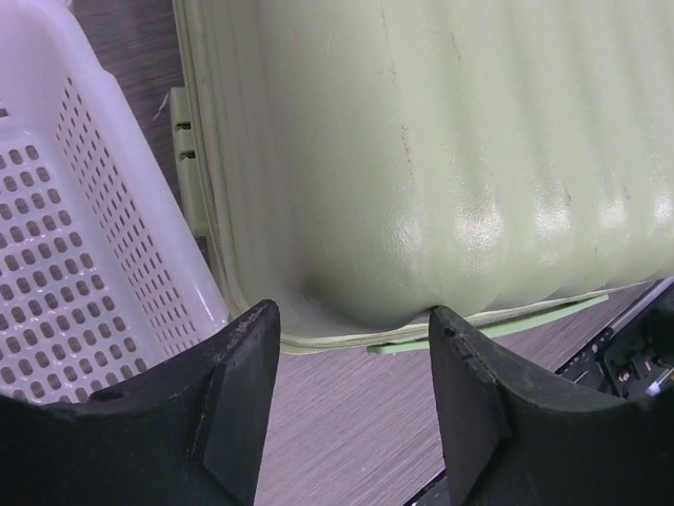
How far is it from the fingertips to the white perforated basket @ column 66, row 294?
About 24.0 cm.

